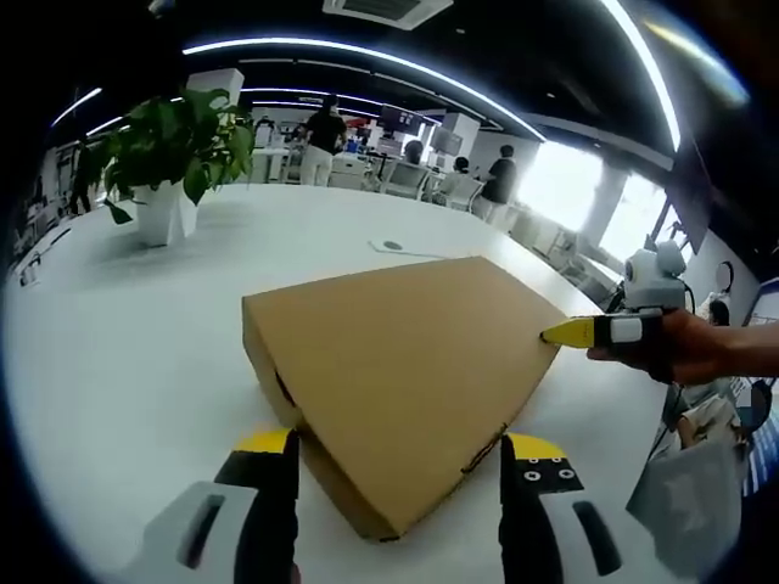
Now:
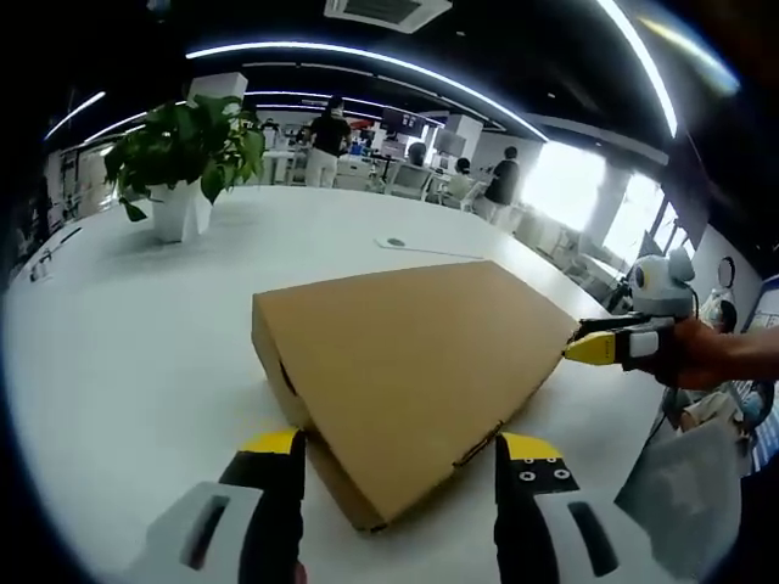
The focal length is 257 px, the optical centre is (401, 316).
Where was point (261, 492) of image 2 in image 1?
on the gripper
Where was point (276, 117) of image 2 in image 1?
[272, 114]
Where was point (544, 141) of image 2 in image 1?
[542, 141]
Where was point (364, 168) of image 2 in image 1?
[359, 166]
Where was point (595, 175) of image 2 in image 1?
[593, 176]
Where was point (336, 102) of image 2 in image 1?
[332, 100]
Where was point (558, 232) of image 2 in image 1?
[555, 233]
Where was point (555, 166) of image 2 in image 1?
[552, 165]
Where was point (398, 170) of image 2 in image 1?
[394, 169]
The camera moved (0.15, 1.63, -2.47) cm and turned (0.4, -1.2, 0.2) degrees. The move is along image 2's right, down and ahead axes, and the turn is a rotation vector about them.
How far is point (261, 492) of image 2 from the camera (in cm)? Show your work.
In image 1: it moves with the camera, so can't triangulate
Depth ≈ 5.7 cm
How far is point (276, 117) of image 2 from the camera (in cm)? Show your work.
In image 1: (272, 114)
Lens distortion: too large to triangulate
Depth ≈ 425.2 cm
